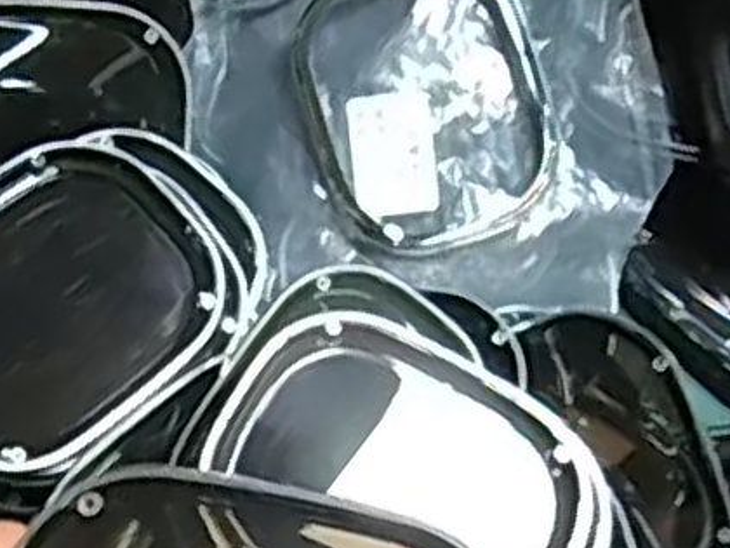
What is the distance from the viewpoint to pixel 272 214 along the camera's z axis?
0.61 metres

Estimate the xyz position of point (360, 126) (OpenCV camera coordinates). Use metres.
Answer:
(-0.003, -0.073, 0.595)

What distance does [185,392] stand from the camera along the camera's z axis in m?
0.49

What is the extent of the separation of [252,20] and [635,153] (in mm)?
203

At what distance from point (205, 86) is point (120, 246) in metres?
0.14

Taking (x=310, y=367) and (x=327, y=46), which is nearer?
(x=310, y=367)

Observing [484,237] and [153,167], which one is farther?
[484,237]

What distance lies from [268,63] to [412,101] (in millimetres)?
79

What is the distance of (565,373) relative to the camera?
23.53 inches

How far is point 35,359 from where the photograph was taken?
1.618ft

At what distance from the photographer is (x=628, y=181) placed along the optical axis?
597mm

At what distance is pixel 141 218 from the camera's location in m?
0.52

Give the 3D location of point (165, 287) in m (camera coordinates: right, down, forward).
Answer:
(-0.086, 0.006, 0.513)

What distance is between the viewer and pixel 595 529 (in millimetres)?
482

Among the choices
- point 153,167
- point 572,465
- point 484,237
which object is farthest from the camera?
point 484,237

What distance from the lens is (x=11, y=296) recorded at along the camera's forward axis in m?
0.50

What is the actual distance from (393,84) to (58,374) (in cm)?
22.2

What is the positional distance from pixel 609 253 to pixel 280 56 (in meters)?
0.19

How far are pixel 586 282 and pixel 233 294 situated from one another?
0.18m

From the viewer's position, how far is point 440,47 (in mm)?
601

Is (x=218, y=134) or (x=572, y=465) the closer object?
(x=572, y=465)

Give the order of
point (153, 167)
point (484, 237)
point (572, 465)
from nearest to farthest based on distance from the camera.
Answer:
point (572, 465)
point (153, 167)
point (484, 237)

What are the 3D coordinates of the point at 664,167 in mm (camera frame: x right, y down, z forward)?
(143, -51, 598)
